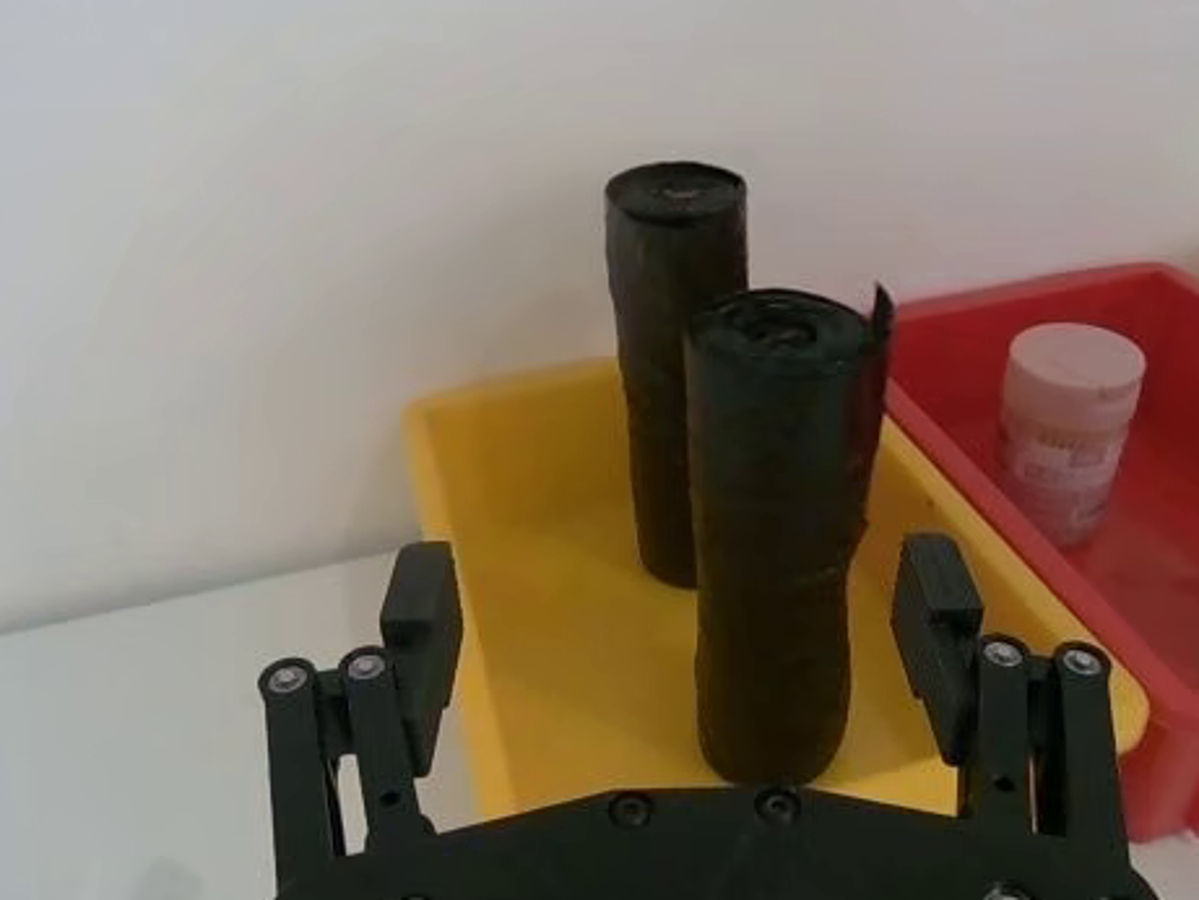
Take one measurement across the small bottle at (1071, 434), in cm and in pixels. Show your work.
Physical size ≈ 4.6 cm
Edge pixels: (1002, 419), (1121, 445)
Size in the image = sqrt((1121 - 1002)^2 + (445 - 419)^2) = 122 px
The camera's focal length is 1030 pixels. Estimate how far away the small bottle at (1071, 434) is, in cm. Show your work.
Distance from the camera = focal length * physical size / size in the image = 1030 * 4.6 / 122 = 38.8 cm
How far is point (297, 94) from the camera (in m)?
0.33
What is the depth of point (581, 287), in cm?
40.3
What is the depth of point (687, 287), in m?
0.34
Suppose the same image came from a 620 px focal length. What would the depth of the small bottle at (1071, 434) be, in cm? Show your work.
Distance from the camera = focal length * physical size / size in the image = 620 * 4.6 / 122 = 23.4 cm
